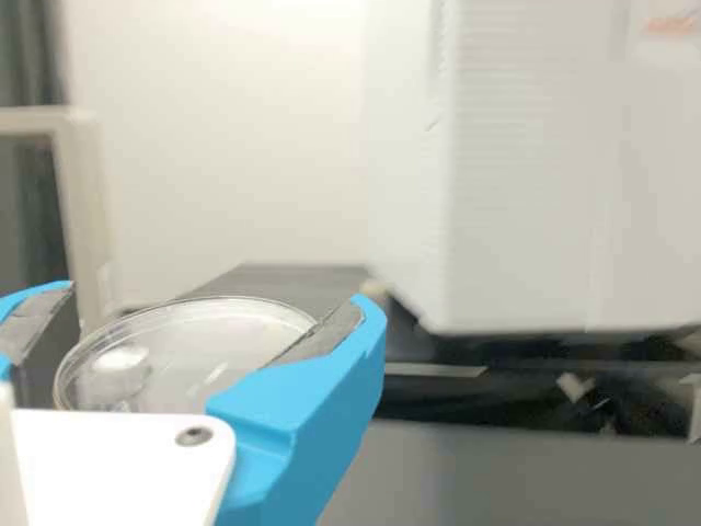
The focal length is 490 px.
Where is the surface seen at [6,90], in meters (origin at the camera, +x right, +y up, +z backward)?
(-0.772, 0.387, -1.106)

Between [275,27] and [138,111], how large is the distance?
0.355m

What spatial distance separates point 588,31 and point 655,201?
13.1 cm

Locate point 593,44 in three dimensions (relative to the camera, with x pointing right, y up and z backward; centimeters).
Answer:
(16.9, 15.3, -34.7)

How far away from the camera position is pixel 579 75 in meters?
0.351

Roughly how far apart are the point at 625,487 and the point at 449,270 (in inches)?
7.20

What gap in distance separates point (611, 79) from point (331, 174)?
77.9 centimetres

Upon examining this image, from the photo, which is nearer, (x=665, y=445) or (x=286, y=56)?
(x=665, y=445)

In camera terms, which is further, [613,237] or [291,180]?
[291,180]

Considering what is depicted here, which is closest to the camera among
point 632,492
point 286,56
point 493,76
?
point 632,492

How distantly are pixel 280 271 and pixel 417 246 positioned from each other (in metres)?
0.625

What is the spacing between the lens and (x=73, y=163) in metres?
0.494

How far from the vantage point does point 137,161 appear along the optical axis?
1127mm

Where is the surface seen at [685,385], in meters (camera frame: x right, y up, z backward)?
(0.275, -0.101, -0.408)

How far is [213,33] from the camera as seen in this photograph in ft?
3.467

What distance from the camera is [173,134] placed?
110.6 cm

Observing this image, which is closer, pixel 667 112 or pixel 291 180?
pixel 667 112

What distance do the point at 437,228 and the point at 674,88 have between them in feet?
0.626

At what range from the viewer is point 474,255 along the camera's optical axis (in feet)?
1.245

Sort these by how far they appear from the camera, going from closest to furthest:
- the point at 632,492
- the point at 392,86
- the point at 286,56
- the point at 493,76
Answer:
1. the point at 632,492
2. the point at 493,76
3. the point at 392,86
4. the point at 286,56

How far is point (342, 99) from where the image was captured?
3.468ft

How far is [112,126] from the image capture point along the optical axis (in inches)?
43.89

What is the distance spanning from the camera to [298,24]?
3.401 ft
